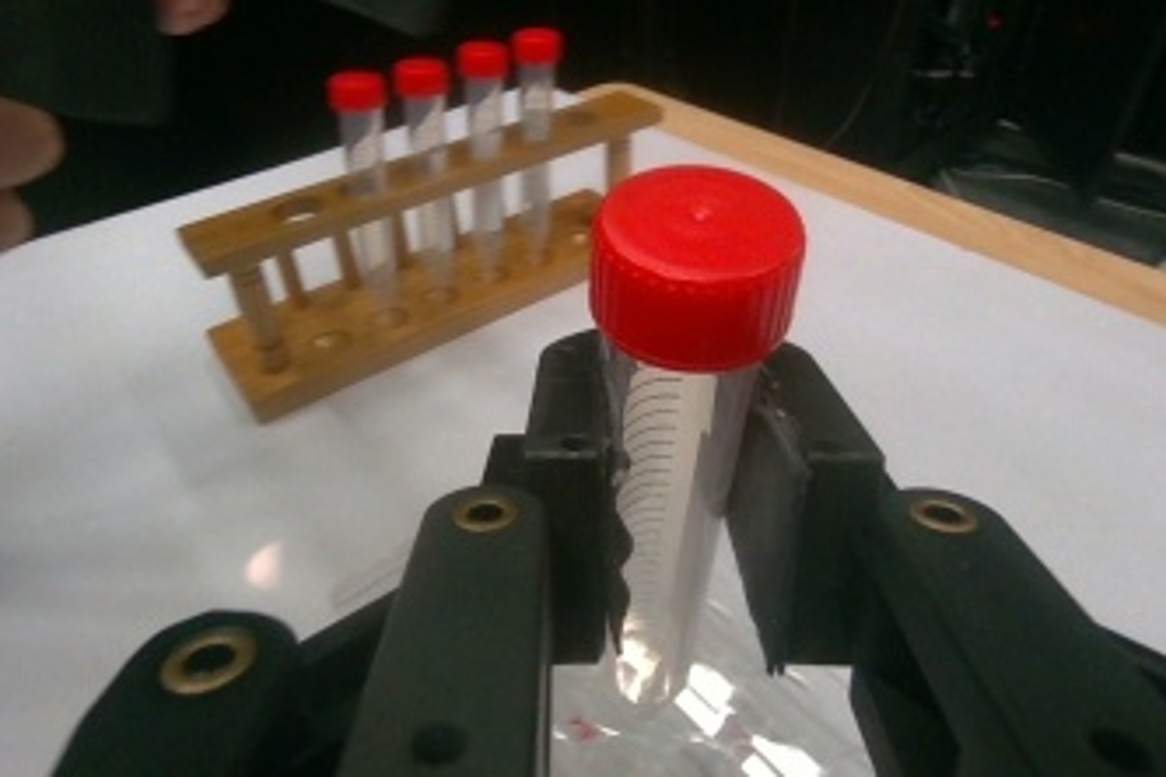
Would the wooden rack at [302, 344] appear on the left or right if this photo were shown mirrored? Right
If the arm reached for the image centre instead of the wooden rack at [302, 344], which way would it be off from the wooden rack at [302, 344], left or right? Right
